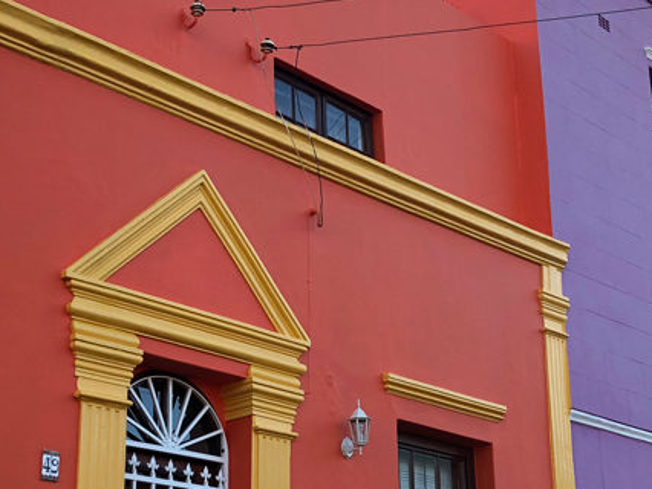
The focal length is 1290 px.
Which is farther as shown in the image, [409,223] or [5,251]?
[409,223]

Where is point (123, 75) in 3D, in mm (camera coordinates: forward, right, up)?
(8247, -1271, 1051)

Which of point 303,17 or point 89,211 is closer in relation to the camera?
point 89,211

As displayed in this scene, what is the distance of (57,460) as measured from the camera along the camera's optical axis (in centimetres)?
711

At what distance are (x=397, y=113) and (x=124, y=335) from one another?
12.4ft

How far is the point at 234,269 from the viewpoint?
854cm

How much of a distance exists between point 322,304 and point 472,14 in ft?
14.9

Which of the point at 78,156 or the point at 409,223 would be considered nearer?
the point at 78,156

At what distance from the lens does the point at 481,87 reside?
11.5m

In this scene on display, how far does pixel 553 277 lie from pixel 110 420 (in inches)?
188

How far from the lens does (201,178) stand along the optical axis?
8517 millimetres

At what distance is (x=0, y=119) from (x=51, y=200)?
541 millimetres

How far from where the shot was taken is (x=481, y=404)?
975 centimetres

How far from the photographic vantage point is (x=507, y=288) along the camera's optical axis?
10.5 m

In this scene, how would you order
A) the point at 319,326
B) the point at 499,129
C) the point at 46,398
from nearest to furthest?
the point at 46,398 → the point at 319,326 → the point at 499,129

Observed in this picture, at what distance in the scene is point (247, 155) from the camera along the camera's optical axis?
8.98 meters

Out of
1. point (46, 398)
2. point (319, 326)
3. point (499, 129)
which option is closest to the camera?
point (46, 398)

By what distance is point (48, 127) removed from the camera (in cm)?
782

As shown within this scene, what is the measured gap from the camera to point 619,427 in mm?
10951

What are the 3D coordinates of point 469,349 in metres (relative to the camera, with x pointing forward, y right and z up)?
(10.02, 1.11, -0.82)

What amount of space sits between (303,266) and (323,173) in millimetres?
801

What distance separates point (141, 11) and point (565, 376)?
4.54 m

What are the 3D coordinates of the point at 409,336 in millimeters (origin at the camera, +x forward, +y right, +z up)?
(9593, 619, -689)
